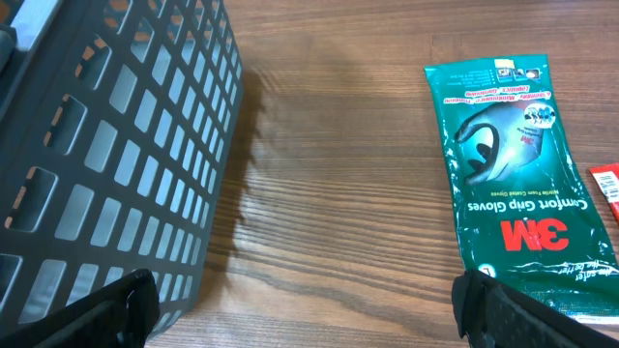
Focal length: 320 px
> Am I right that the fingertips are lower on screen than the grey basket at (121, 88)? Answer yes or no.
Yes.
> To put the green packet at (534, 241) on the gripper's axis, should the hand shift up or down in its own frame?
For pointing at the green packet at (534, 241), the required vertical shift in the tool frame is down.
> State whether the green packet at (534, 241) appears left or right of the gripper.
Right!
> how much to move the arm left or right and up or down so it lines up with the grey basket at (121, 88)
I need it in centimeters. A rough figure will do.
The offset is 11cm to the left and 4cm up.
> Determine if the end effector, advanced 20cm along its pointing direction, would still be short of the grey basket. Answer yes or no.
No.
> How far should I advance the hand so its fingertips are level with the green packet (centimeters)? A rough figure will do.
Approx. 17cm.
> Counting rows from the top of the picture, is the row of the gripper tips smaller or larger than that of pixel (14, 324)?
The row number is smaller for the gripper tips.
